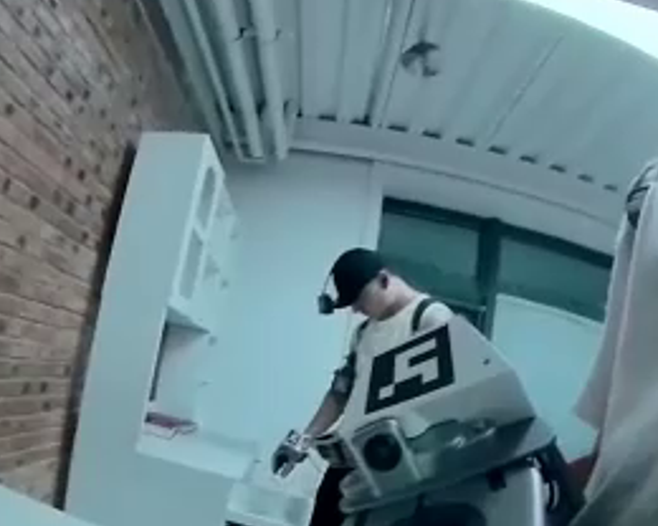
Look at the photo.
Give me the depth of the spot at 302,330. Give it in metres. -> roughly 2.34m
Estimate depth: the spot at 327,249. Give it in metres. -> roughly 2.56m
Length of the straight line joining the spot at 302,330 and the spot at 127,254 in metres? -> roughly 1.33m
